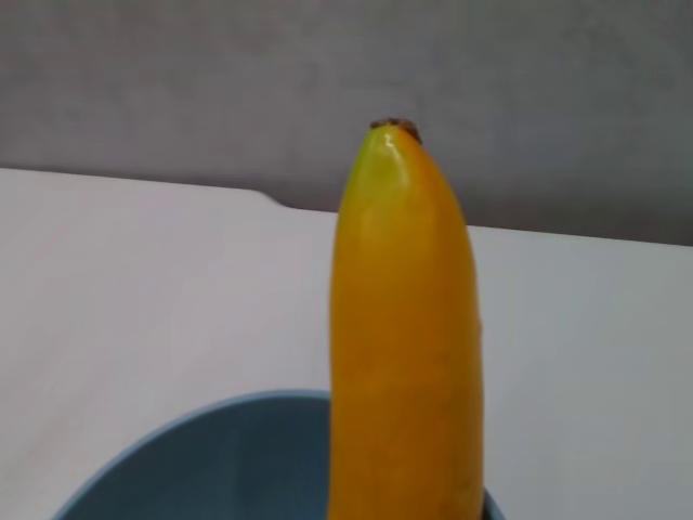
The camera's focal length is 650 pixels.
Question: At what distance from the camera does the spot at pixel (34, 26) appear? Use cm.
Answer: 58.6 cm

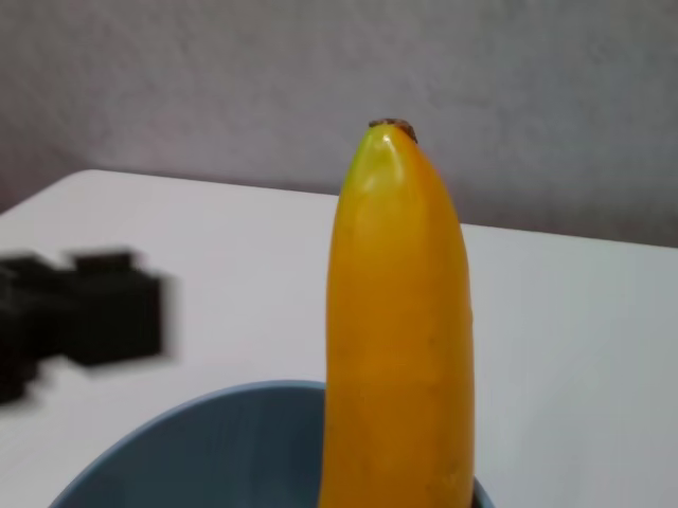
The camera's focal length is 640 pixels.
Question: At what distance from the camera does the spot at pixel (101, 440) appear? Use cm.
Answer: 40.8 cm

